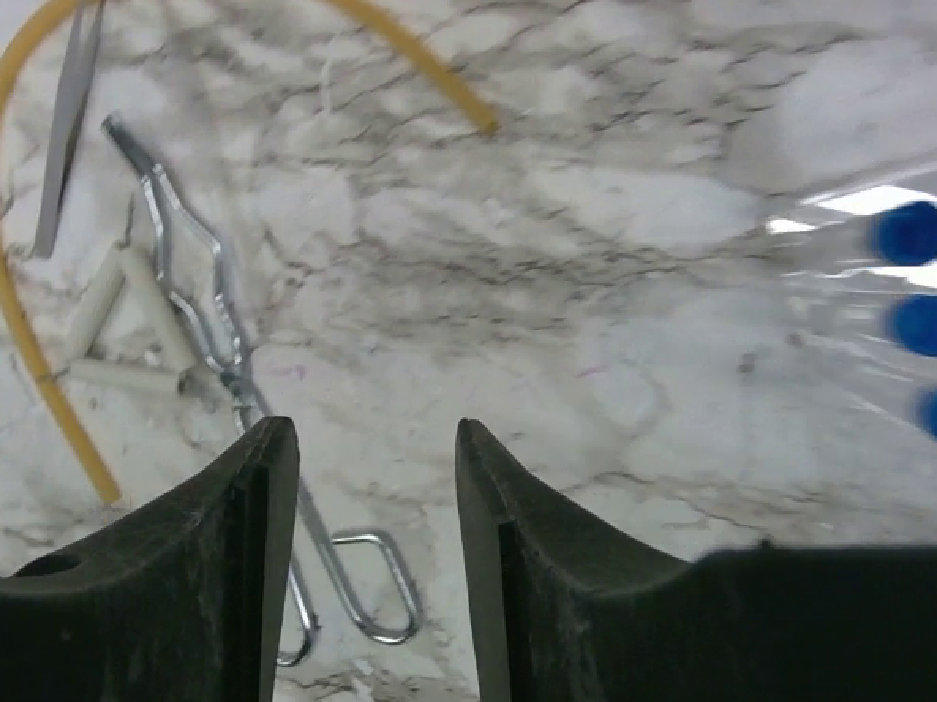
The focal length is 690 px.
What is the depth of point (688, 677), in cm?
3.6
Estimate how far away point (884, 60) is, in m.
0.205
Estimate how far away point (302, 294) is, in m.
0.271
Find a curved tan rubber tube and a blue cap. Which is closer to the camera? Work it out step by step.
Curved tan rubber tube: pixel (43, 21), depth ≈ 29.2 cm
Blue cap: pixel (909, 230), depth ≈ 13.8 cm
Depths: 13.8 < 29.2
Closer to the camera: blue cap
